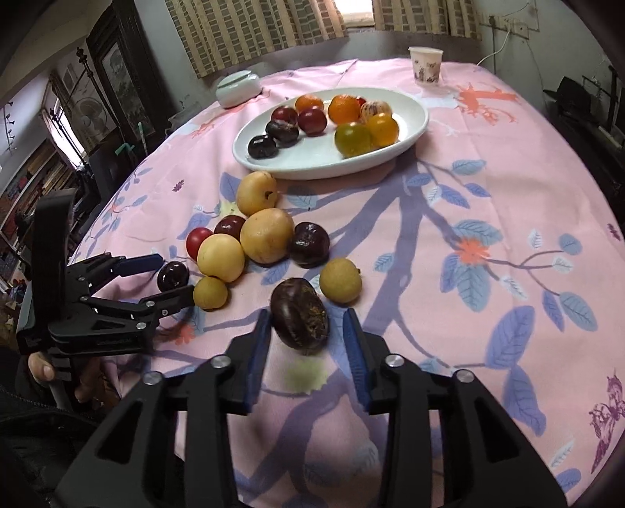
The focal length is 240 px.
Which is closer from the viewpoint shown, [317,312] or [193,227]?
[317,312]

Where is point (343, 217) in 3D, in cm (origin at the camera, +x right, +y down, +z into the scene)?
(2.9, -3.1, 19.8)

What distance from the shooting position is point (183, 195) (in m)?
0.310

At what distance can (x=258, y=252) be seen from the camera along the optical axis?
0.176 m

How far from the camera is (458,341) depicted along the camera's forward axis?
0.114 metres

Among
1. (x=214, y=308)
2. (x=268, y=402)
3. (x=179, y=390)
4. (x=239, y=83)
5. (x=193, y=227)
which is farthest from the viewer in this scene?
(x=239, y=83)

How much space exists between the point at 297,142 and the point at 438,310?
0.261m

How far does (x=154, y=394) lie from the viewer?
2.06 inches

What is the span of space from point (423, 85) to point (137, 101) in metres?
1.786

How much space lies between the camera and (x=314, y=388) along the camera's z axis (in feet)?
0.398

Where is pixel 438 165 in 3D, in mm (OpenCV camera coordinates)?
(130, -91, 205)

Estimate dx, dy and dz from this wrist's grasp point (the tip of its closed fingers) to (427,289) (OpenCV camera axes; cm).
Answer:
(7.6, -1.4, 1.2)

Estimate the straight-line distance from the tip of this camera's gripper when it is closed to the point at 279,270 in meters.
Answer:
0.064

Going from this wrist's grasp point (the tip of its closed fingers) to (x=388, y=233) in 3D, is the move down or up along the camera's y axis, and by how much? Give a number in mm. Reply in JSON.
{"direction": "up", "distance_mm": 53}

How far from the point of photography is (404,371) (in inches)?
2.63

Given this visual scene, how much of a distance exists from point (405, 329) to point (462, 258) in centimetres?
6.6

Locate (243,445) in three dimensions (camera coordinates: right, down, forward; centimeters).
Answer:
(-3.3, 9.6, 9.0)

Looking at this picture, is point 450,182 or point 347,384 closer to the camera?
point 347,384

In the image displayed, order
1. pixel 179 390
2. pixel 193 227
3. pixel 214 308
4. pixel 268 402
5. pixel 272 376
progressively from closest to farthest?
pixel 179 390 → pixel 268 402 → pixel 272 376 → pixel 214 308 → pixel 193 227

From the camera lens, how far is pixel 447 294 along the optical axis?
134 mm

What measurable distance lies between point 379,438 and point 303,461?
0.122ft

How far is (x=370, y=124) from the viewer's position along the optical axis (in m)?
0.218

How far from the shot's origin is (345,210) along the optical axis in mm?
202

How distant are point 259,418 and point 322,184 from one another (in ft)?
0.674

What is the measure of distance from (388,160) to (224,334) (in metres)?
0.225

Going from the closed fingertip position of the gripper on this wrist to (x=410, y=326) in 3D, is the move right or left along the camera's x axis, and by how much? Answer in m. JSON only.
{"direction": "right", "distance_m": 0.060}

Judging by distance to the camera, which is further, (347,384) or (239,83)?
(239,83)
